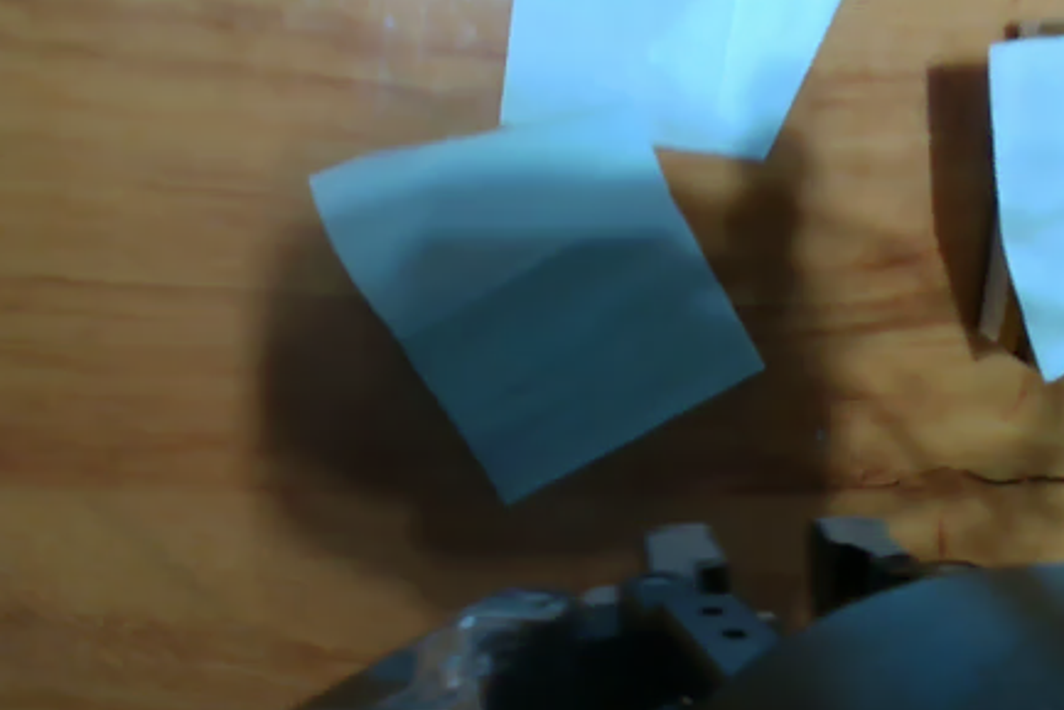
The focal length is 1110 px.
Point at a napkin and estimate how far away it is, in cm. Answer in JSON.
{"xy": [514, 241], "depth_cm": 41.1}
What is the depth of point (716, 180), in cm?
41.3
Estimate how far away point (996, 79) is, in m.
0.355
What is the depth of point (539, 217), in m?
0.410
